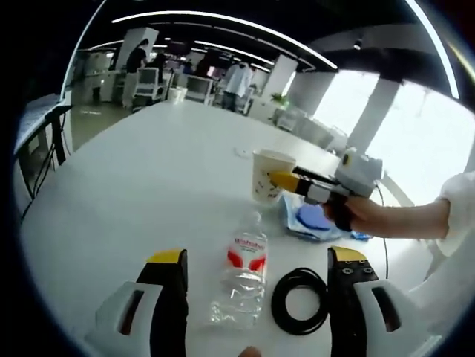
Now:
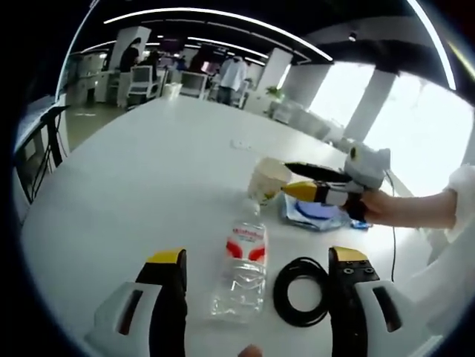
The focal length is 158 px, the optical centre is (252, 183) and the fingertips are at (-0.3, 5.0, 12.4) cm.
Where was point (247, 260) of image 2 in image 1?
[247, 269]
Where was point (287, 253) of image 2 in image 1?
[287, 263]
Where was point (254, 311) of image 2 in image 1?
[253, 318]
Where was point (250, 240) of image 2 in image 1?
[251, 250]
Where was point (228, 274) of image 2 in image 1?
[228, 282]
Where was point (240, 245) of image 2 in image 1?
[241, 255]
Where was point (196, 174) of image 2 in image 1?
[198, 180]
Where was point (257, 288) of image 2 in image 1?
[256, 296]
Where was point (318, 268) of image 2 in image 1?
[316, 278]
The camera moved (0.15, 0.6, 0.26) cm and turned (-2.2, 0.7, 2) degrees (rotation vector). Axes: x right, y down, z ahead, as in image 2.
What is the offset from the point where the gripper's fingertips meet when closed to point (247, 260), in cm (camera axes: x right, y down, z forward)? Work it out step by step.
Match in image 1: (247, 269)
Lens distortion: too large to triangulate
Depth by eye: about 15.1 cm
Right of the camera: about -0.6 cm
Down from the camera: about 8.0 cm
From the fingertips = (right, down, depth) - fingertips = (-0.6, 8.0, 15.1) - (-0.3, 5.0, 12.4) = (-0.3, 3.0, 2.7) cm
Would closing now pinch that exact spot? no
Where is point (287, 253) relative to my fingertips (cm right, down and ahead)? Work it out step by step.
Match in image 1: (287, 263)
Lens distortion: too large to triangulate
Depth by eye: about 24.1 cm
Right of the camera: about 5.8 cm
Down from the camera: about 11.6 cm
From the fingertips = (right, down, depth) - fingertips = (5.8, 11.6, 24.1) - (-0.3, 5.0, 12.4) = (6.1, 6.6, 11.7) cm
Would closing now pinch that exact spot? no
